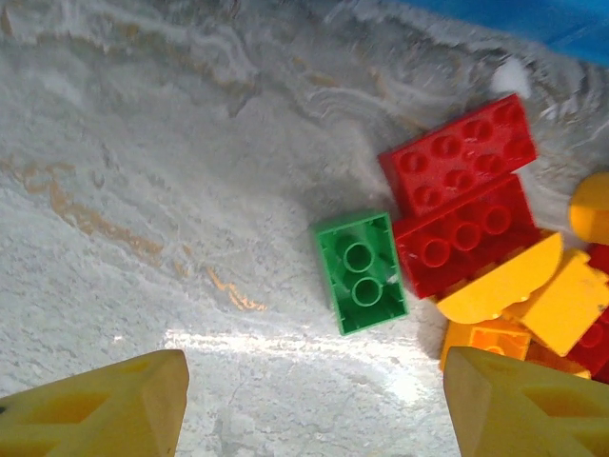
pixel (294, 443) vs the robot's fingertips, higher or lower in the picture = lower
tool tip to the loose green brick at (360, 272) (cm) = 7.6
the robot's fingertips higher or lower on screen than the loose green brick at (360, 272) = lower
